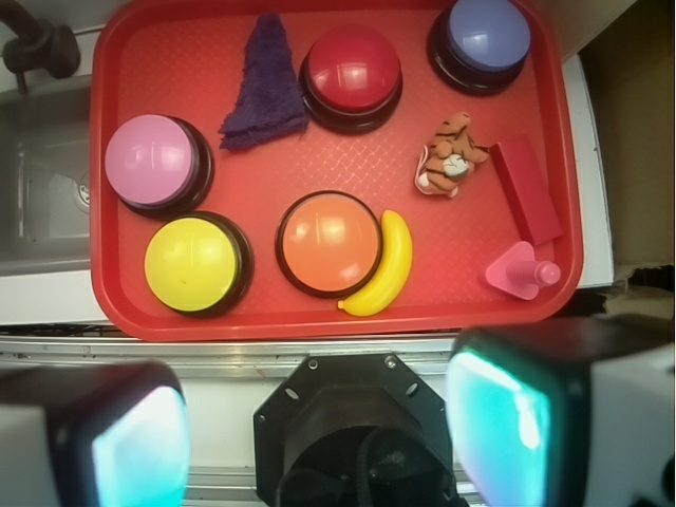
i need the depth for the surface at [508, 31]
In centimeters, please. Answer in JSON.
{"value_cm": 27.2}
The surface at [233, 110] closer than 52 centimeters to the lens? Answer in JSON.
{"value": true}
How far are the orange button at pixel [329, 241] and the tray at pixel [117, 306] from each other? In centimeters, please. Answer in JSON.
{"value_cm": 18.6}
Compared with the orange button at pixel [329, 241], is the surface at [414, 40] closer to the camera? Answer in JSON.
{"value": false}
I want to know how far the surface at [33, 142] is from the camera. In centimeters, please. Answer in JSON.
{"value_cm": 30.0}
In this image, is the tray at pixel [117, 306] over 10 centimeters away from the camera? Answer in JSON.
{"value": true}
